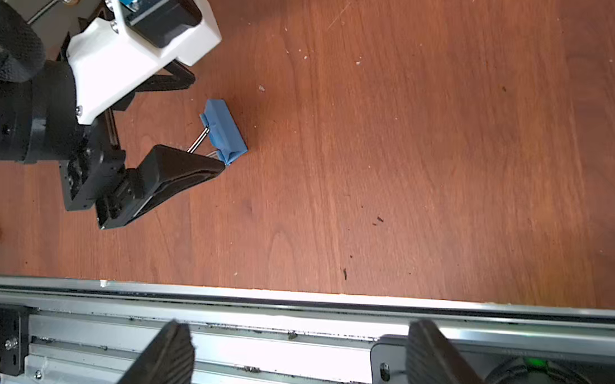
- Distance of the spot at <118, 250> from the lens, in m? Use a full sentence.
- The depth of the spot at <118, 250> is 0.387 m.
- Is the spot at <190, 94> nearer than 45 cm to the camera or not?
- Yes
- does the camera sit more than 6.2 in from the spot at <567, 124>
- Yes
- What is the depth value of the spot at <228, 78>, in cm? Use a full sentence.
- The distance from the camera to the spot at <228, 78> is 32.8 cm.
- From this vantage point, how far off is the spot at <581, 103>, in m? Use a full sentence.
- Looking through the camera, the spot at <581, 103> is about 0.227 m away.
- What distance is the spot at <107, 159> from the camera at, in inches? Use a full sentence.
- In this image, the depth of the spot at <107, 159> is roughly 8.6 in.
